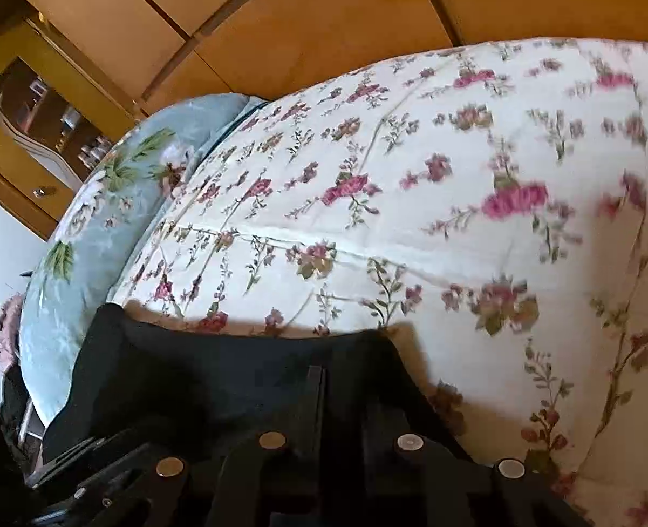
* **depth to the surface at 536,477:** 6 cm
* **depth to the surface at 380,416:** 9 cm
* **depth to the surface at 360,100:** 26 cm
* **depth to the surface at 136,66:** 52 cm
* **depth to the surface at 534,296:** 10 cm
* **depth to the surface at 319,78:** 38 cm
